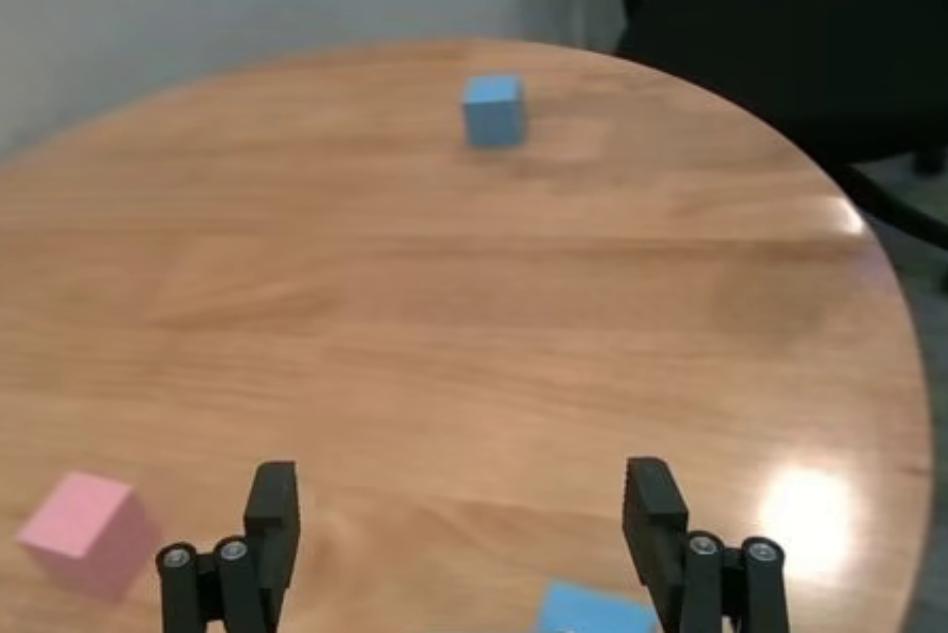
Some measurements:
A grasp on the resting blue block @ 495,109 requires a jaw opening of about 3 cm.
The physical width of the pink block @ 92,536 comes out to 4 cm.
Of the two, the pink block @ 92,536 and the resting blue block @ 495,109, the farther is the resting blue block.
